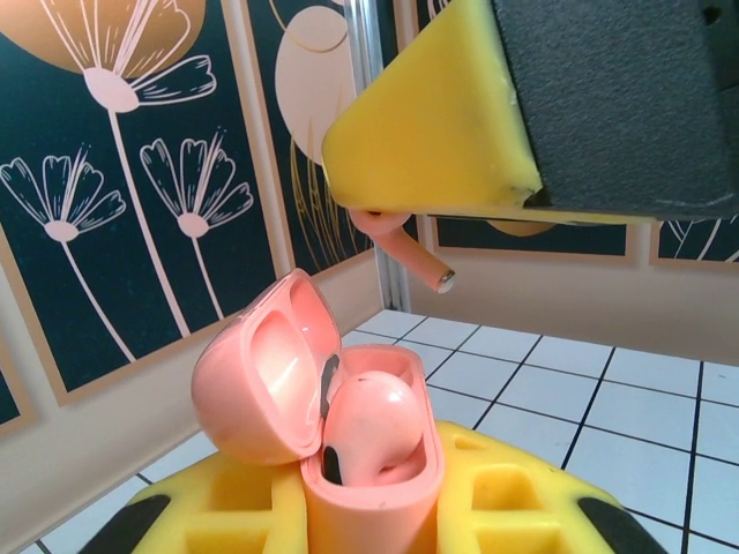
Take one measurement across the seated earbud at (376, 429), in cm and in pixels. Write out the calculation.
Physical size ≈ 1.4 cm
Endpoints: (323, 429), (422, 429)
Size in the image = 422 - 323 = 99 px
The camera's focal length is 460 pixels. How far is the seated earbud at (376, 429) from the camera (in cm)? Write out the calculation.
Distance = focal length × physical size / size in the image = 460 × 1.4 / 99 = 6.5 cm
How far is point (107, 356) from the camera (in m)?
0.510
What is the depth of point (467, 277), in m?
0.830
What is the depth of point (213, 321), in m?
0.616
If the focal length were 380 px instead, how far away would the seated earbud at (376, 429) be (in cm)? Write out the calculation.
Distance = focal length × physical size / size in the image = 380 × 1.4 / 99 = 5.4 cm
